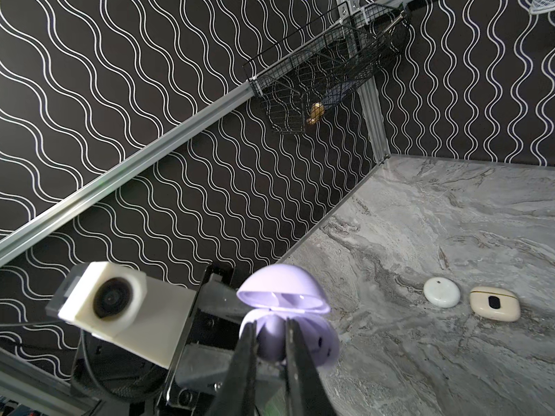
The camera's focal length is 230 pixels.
> Find the distance between pixel (294, 32) and the camera.
(A) 556 millimeters
(B) 5175 millimeters
(C) 2459 millimeters
(D) 1169 millimeters
A
> Compute the depth of pixel (429, 370) in camera coordinates.
(A) 557 millimeters
(B) 214 millimeters
(C) 346 millimeters
C
> How far does pixel (88, 41) lie from the point of view of this shot?
(A) 102 millimeters
(B) 361 millimeters
(C) 191 millimeters
B
> Looking at this photo, what's the depth of pixel (422, 74)?
(A) 1045 millimeters
(B) 605 millimeters
B
> What's the camera's distance to pixel (57, 106)?
(A) 791 millimeters
(B) 362 millimeters
(C) 535 millimeters
(D) 1169 millimeters
B
